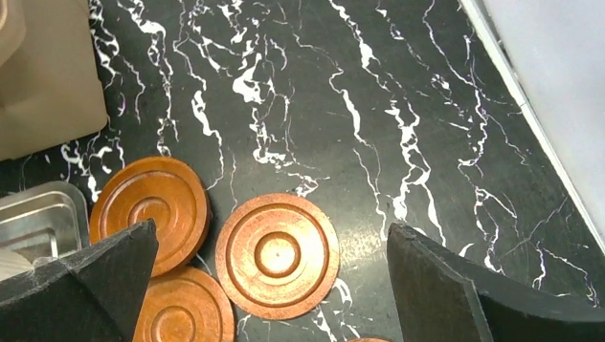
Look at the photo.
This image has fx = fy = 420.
Estimate the distance between the camera and pixel (567, 74). Roughly is fine. Tell me briefly.

It's roughly 0.37 meters from the lens.

Estimate the distance between the camera and pixel (203, 23). Roughly is fine. Tell me briefly.

It's roughly 0.46 meters from the lens.

Estimate the distance between the camera and pixel (250, 96). Roughly is fine. Tell me briefly.

It's roughly 0.42 meters from the lens.

Estimate the distance between the camera and pixel (596, 66). Roughly is fine. Tell me briefly.

It's roughly 0.34 meters from the lens.

Estimate the distance between the camera and pixel (522, 122). Roughly is fine. Tell me briefly.

It's roughly 0.39 meters from the lens.

Estimate the distance between the camera and pixel (420, 246). Roughly is fine. Tell me briefly.

It's roughly 0.11 meters from the lens.

Find the depth of pixel (190, 80). Roughly is fine. Tell me briefly.

0.43 meters from the camera.

If you stretched a string from pixel (250, 96) straight to pixel (567, 74), how long would it be? Roughly is fine. Tell me briefly.

Somewhere around 0.29 meters.

